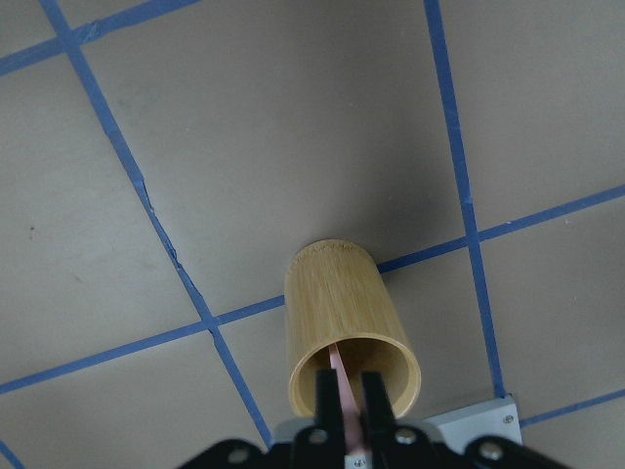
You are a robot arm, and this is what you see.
How far apart are the spot at pixel [410, 437] and the spot at pixel [583, 368] in real space, point to point, in inches? Round it. Reply in plain English.
~17 in

Report the depth value at the spot at pixel [56, 259]. Give it in inches. Round it. Reply in plain English.
Roughly 14 in from the viewpoint.

Could you work out the distance between the spot at pixel [556, 329] and the spot at pixel [544, 292], in inches? Round it. Reply in plain English.
About 2 in.

What's the distance to the spot at pixel [583, 368] from the camera position, in inches? Round it. Reply in plain English.
It's roughly 18 in from the lens.

From where this photo was taken, how far away is the spot at pixel [544, 292], in inches? Round it. Reply in plain English.
Its depth is about 16 in.

